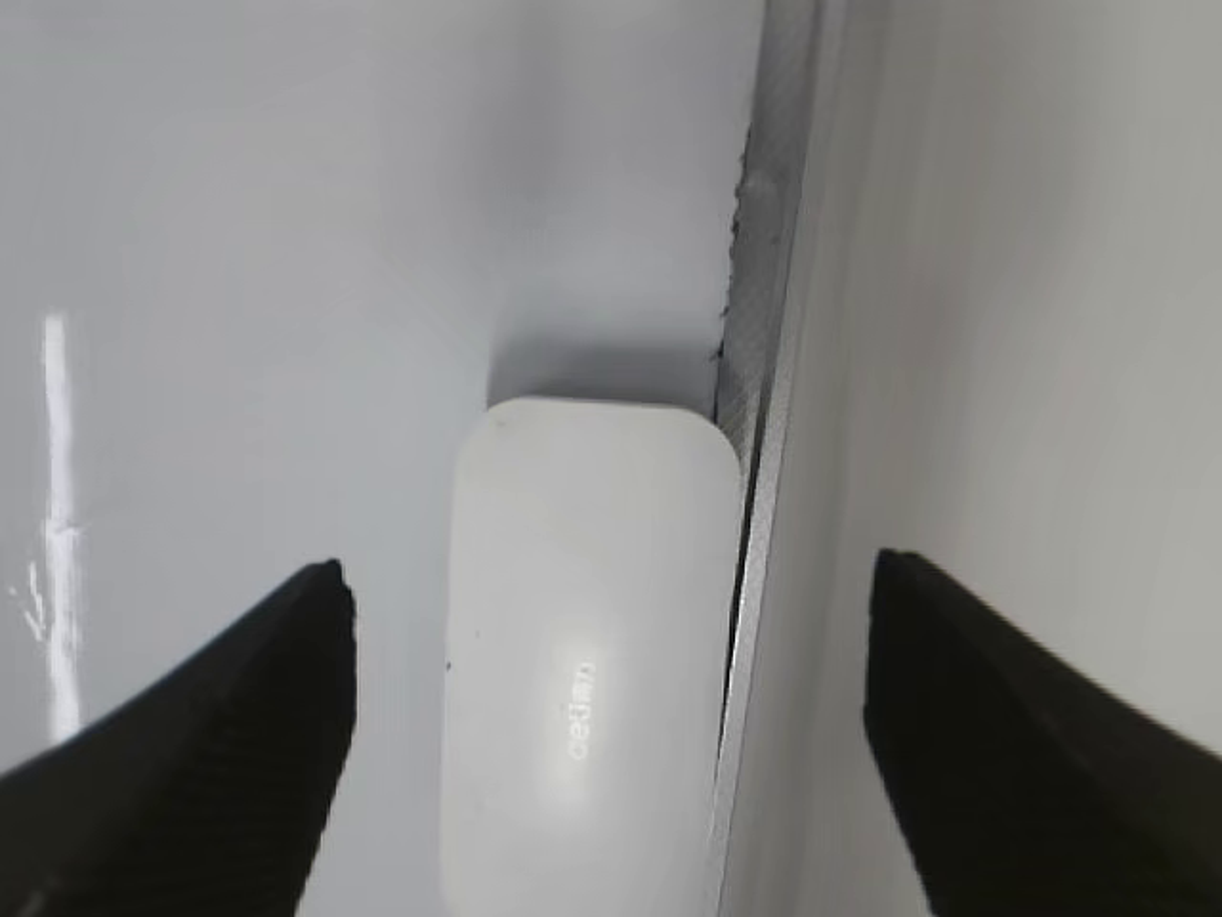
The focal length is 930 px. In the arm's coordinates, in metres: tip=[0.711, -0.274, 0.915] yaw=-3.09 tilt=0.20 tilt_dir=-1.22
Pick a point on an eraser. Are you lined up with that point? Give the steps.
Eraser: pixel (589, 669)
Spot straight below the gripper: (624, 424)
Error right in the picture ≈ -0.008 m
Error up in the picture ≈ -0.066 m
Picture right, in the arm's axes = (cos(yaw), sin(yaw)) = (cos(-3.09), sin(-3.09)) = (-0.999, -0.052)
Picture up, in the arm's axes = (-sin(yaw), cos(yaw)) = (0.052, -0.999)
Move = error right · picture right + error up · picture up = -0.008 · (-0.999, -0.052) + (-0.066) · (0.052, -0.999) = (0.005, 0.066) m
New position = tip + move = (0.711, -0.274) + (0.005, 0.066) = (0.716, -0.208) m
Length of the move = √(0.005² + 0.066²) = 0.066 m
Lined up (within 0.02 m)? 0.066 ≥ 0.02, so no
